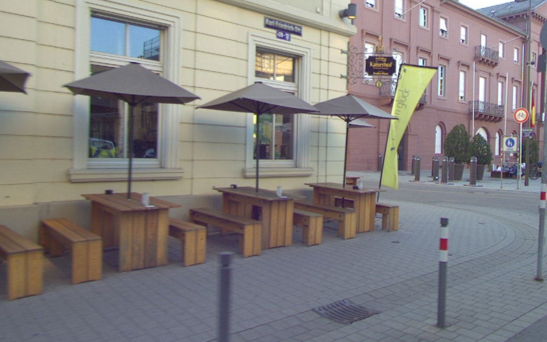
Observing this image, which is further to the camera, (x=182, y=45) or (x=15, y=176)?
(x=182, y=45)

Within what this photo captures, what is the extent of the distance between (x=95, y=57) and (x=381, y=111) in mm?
4910

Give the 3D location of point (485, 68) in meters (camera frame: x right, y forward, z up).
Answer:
(20.46, 42.15, 9.54)

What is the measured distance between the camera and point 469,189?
16994mm

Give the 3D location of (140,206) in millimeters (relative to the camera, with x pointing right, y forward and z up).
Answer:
(-1519, 5375, -395)

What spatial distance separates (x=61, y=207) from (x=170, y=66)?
2623 millimetres

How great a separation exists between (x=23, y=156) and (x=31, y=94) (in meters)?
0.78

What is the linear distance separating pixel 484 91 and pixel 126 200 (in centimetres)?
4385

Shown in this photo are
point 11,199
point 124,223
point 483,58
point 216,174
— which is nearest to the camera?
point 124,223

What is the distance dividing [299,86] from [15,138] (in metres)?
5.16

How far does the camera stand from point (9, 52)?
5.96 metres

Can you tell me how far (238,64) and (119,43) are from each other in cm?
202

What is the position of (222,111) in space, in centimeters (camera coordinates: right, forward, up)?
(-90, 805, 102)

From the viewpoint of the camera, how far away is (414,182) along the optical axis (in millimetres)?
20557

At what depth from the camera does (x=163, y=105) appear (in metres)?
7.55

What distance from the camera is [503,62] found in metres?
44.7

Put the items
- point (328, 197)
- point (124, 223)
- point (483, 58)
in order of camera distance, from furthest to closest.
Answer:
point (483, 58) > point (328, 197) > point (124, 223)

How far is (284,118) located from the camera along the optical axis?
428 inches

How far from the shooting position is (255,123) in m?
8.81

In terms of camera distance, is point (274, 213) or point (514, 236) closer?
point (274, 213)

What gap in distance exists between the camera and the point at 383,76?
9.85 meters

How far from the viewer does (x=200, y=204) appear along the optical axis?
25.6ft
